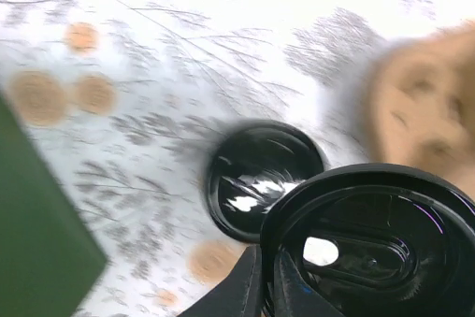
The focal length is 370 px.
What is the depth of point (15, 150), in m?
0.24
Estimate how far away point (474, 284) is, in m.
0.13
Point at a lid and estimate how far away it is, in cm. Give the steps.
Position in the image: (266, 157)
Edge pixels: (213, 220), (296, 129)
Apparent size = √((296 - 213)² + (220 - 129)²) = 123 px
Physical size ≈ 8.5 cm
Depth = focal length · physical size / apparent size = 370 · 8.5 / 123 = 25.6 cm
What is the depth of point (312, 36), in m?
0.28
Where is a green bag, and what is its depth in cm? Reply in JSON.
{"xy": [42, 261], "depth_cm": 21.1}
